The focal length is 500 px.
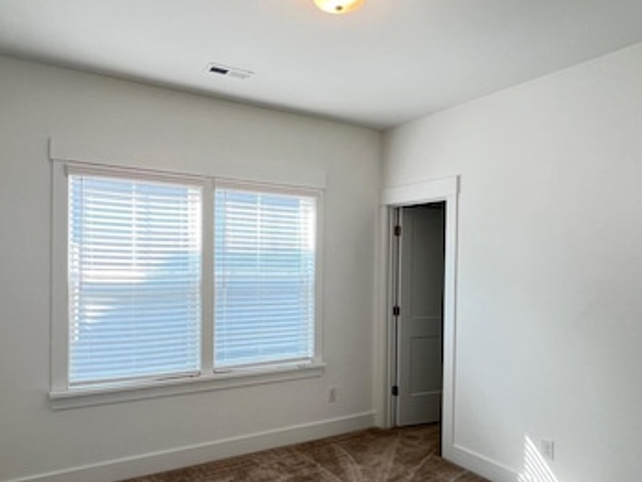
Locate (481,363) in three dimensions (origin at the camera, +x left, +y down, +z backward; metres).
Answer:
(-1.17, 0.91, -3.66)

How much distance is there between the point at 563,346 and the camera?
10.2 ft

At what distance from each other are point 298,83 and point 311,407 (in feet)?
8.51

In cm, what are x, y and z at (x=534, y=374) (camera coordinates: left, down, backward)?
(-140, 89, -329)

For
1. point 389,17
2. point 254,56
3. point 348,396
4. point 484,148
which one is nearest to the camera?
point 389,17

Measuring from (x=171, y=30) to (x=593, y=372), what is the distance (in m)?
3.07

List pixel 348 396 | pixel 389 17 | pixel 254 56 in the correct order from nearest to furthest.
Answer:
1. pixel 389 17
2. pixel 254 56
3. pixel 348 396

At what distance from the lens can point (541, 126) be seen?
10.9ft

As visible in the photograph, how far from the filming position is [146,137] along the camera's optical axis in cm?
350

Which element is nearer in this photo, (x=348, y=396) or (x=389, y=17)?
(x=389, y=17)

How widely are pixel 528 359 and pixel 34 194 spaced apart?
11.0ft

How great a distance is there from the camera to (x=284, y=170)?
13.5 ft

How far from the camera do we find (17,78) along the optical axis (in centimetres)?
307

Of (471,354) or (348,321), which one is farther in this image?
(348,321)

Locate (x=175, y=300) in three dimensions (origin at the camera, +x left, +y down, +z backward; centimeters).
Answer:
(106, 44, -358)

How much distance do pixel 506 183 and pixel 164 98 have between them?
2.48 meters

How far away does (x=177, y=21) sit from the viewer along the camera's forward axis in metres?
2.63

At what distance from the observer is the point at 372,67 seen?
3.22 meters

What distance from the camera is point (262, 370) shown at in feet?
12.8

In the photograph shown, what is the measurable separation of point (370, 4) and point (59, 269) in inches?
94.6

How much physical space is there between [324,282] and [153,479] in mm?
2017

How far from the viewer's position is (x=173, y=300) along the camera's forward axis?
357 centimetres

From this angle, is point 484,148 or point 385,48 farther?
point 484,148
